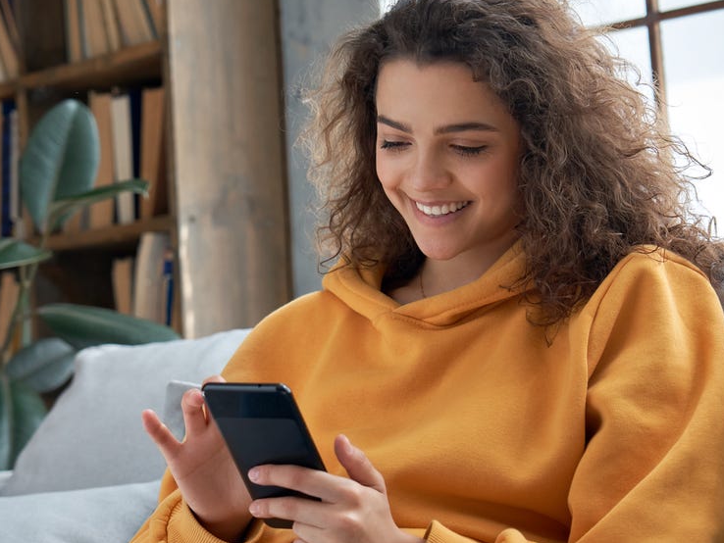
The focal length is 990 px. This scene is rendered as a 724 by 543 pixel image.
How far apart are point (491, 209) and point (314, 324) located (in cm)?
30

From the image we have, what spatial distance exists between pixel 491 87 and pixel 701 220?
0.33 meters

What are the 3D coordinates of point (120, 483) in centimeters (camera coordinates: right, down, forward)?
(-38, 34, 157)

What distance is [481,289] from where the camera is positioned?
3.76ft

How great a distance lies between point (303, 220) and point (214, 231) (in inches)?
8.5

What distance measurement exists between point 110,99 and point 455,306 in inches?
65.7

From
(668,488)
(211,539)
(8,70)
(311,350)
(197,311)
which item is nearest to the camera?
(668,488)

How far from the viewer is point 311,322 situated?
1303 millimetres

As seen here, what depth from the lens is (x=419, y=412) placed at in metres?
1.13

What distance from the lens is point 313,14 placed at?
2.37 meters

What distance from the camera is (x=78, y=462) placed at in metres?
1.62

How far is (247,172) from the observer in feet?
7.81

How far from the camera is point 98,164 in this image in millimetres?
2466

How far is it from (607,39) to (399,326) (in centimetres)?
45

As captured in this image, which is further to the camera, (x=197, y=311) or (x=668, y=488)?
(x=197, y=311)

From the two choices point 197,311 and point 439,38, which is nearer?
point 439,38

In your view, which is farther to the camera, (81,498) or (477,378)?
(81,498)

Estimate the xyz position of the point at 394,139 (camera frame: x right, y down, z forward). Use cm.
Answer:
(4, -15, 116)

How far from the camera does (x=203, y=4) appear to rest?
2330 mm

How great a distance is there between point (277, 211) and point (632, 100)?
133 centimetres

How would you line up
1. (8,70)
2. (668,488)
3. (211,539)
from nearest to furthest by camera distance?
1. (668,488)
2. (211,539)
3. (8,70)

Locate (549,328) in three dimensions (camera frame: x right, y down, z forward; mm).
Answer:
(209, 64, 1106)

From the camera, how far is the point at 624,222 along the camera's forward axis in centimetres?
115
